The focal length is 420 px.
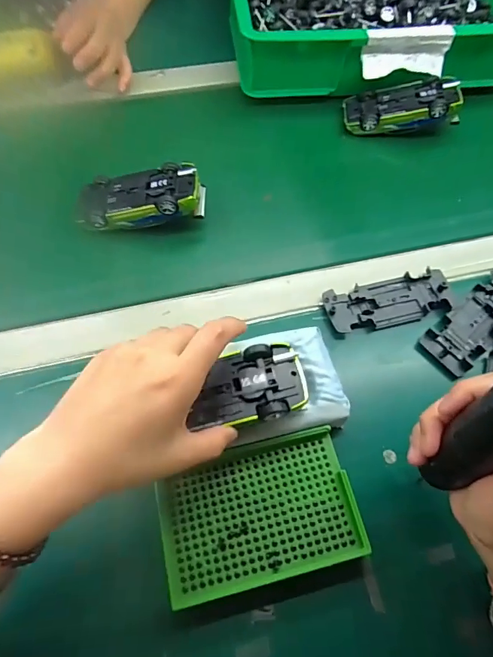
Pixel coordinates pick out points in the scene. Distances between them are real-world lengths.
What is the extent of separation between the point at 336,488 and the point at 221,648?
5.13 inches

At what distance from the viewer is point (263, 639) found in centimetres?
28.4

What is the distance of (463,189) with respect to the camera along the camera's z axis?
1.601ft

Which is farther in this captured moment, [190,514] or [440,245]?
[440,245]

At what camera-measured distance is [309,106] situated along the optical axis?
53.5 centimetres

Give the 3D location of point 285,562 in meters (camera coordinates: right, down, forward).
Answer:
(0.027, 0.163, 0.293)

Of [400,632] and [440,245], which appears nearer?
[400,632]

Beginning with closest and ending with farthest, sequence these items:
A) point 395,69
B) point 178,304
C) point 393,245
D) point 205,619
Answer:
1. point 205,619
2. point 178,304
3. point 393,245
4. point 395,69

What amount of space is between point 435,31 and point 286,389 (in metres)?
0.46

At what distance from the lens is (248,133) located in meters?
0.53

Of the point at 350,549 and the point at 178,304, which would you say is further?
the point at 178,304

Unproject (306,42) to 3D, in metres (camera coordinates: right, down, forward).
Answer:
(0.068, -0.326, 0.482)

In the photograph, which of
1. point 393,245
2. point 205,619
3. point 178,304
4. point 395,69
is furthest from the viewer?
point 395,69

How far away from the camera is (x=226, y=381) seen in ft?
0.99

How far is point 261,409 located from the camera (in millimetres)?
291

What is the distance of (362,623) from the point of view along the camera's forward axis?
287 mm

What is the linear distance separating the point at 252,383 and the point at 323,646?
180 mm

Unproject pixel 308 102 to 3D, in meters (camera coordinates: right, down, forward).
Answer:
(0.079, -0.289, 0.542)

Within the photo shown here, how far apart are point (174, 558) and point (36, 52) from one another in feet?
1.93

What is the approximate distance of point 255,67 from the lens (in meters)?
0.50

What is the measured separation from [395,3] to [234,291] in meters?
0.45

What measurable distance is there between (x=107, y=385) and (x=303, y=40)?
45.6 cm

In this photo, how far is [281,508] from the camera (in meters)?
0.31
